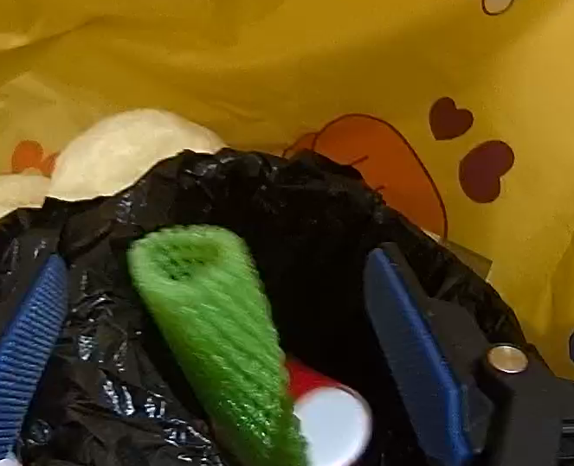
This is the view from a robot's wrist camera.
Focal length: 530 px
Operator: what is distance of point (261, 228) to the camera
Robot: Maybe 0.310m.
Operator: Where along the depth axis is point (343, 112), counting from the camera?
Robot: 0.410m.
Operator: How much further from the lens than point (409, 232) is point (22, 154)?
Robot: Point (22, 154) sits 0.112m further back.
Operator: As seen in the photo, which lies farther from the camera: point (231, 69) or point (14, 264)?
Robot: The farther one is point (231, 69).
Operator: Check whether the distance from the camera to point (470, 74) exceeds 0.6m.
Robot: nope
